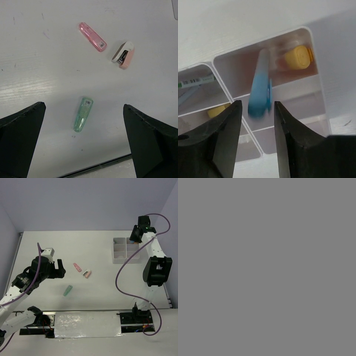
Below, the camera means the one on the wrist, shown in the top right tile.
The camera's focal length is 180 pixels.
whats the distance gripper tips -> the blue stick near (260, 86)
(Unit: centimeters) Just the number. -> 1.8
